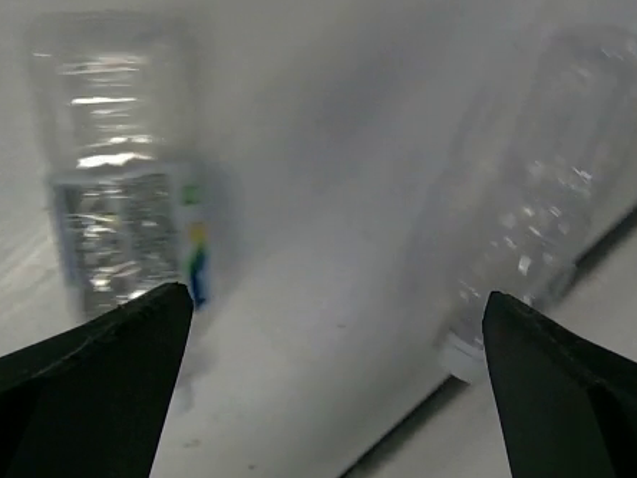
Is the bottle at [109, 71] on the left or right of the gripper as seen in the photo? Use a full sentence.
For alignment with the bottle at [109, 71], the direction of travel is left.
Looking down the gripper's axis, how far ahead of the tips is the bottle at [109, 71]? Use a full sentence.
Along where the gripper points, the separation between its tips and the bottle at [109, 71] is 16.6 centimeters.
